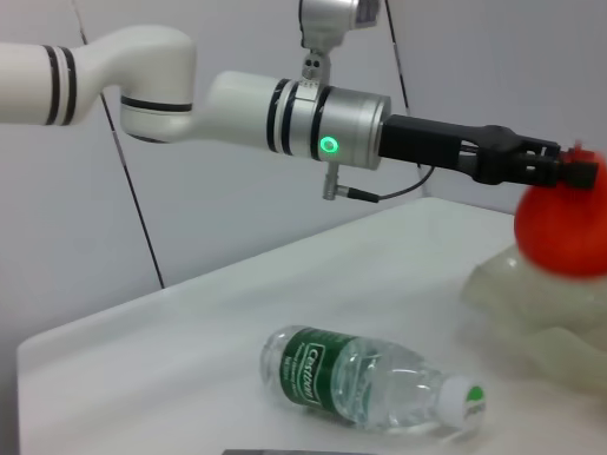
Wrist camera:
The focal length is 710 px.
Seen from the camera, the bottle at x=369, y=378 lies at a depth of 48.5 cm.
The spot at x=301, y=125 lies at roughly 53.4 cm from the camera.
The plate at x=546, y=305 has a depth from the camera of 59.6 cm.
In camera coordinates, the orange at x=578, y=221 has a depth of 47.5 cm.
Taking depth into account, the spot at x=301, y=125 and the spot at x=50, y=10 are 46.6 cm apart.
